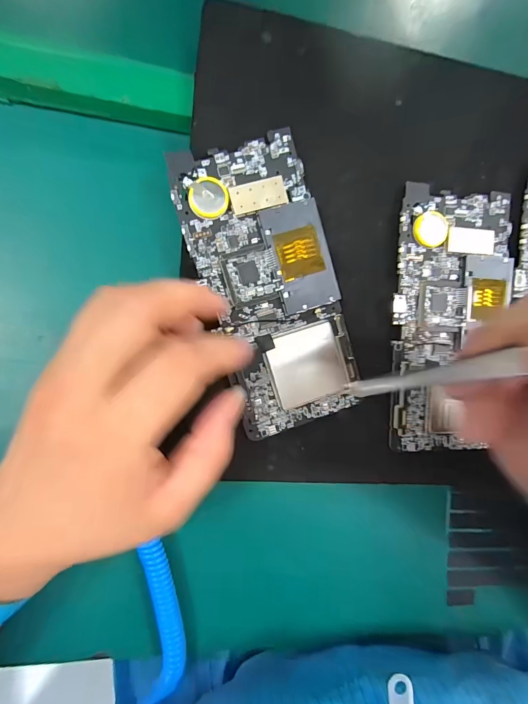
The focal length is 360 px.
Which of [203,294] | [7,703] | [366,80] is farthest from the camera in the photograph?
[7,703]

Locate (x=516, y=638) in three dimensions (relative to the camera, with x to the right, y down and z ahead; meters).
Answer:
(0.196, 0.222, 0.277)

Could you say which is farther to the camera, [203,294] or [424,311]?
[424,311]

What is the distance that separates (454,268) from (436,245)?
0.061 ft

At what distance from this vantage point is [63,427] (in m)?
0.127

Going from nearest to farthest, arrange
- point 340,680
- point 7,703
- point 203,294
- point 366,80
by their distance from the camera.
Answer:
1. point 203,294
2. point 340,680
3. point 366,80
4. point 7,703

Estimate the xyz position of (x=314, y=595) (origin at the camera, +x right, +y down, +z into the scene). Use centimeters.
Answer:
(3.2, 15.3, 22.4)

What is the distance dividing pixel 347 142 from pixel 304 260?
7.6cm

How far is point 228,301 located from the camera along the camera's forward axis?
19.2cm

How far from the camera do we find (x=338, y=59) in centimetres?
19.5

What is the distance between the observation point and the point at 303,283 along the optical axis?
195mm

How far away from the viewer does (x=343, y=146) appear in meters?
0.206

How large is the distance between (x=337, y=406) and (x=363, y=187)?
0.130m

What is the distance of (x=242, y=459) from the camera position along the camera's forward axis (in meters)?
0.199

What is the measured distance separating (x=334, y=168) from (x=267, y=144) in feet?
0.140

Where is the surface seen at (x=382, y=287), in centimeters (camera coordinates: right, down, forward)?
(7.0, -3.8, 21.0)

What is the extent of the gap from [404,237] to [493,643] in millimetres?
309

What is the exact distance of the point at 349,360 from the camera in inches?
8.09

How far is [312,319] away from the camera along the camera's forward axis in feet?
0.662

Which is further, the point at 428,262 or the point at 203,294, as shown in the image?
the point at 428,262

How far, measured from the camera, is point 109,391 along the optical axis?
0.128 meters

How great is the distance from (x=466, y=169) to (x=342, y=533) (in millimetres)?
243

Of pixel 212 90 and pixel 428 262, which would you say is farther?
pixel 428 262
